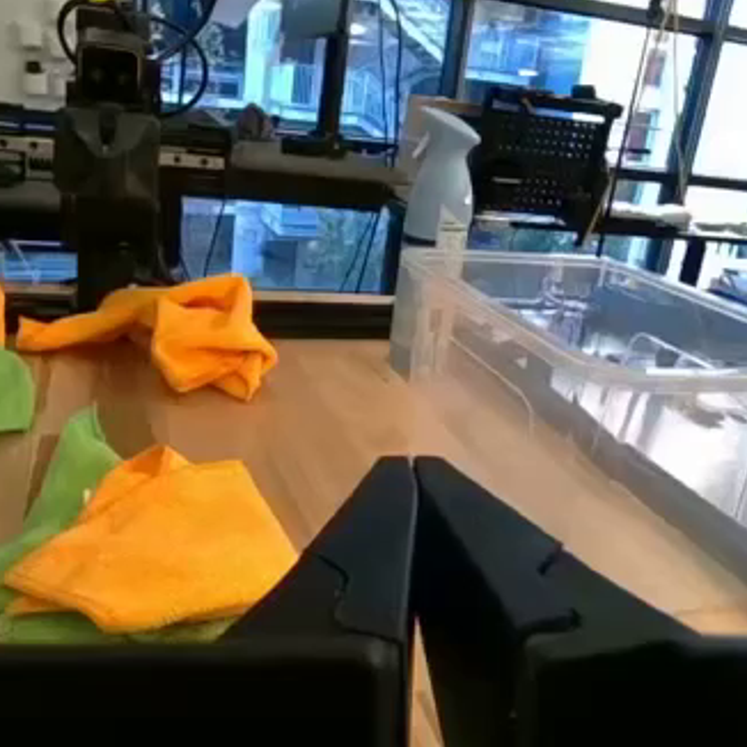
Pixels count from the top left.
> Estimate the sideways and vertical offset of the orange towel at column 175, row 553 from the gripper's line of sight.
85 mm left, 132 mm down.
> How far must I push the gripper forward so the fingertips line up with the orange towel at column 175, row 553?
171 mm.
